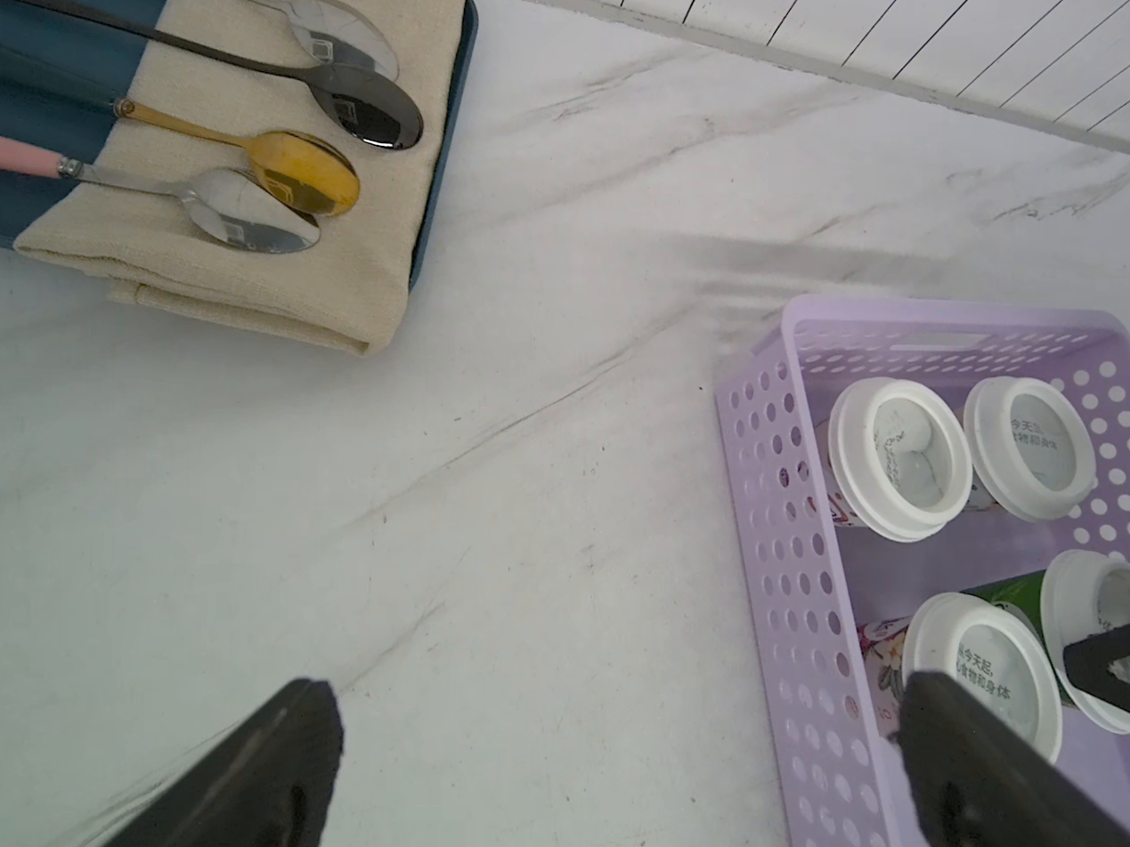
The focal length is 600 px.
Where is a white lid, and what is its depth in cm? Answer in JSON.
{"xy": [966, 640], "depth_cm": 25.8}
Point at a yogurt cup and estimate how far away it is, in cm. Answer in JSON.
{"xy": [901, 439], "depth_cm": 29.2}
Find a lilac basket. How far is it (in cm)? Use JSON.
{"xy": [830, 576], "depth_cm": 24.2}
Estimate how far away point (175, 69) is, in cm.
28.0
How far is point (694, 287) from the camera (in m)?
0.362
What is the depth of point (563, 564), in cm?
28.3
